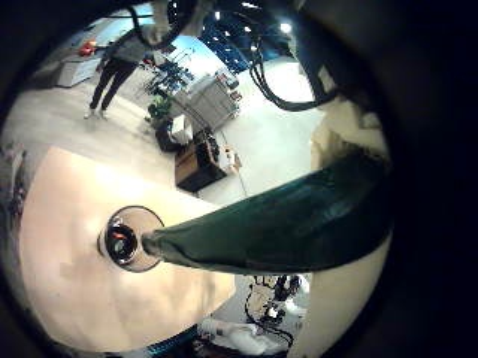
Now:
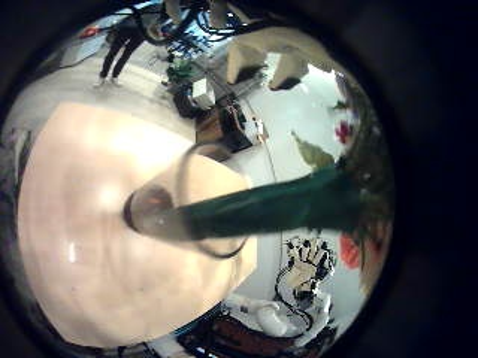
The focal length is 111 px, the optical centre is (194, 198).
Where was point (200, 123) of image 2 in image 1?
[179, 157]
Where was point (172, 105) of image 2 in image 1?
[154, 140]
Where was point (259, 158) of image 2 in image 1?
[232, 187]
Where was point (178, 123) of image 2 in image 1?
[159, 157]
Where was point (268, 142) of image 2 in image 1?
[241, 171]
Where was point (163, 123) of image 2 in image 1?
[145, 158]
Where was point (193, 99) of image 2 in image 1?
[172, 134]
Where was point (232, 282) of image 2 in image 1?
[204, 308]
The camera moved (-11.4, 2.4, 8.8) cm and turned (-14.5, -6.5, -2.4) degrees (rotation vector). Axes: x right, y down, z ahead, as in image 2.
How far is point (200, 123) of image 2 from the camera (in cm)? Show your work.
Match in image 1: (179, 157)
Lens distortion: too large to triangulate
Depth by eye: about 157.0 cm
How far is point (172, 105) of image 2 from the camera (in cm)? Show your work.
Match in image 1: (154, 140)
Lens distortion: too large to triangulate
Depth by eye: about 141.6 cm
